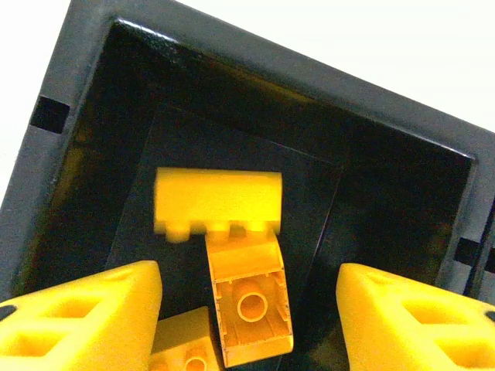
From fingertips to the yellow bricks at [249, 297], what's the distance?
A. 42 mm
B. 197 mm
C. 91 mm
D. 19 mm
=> A
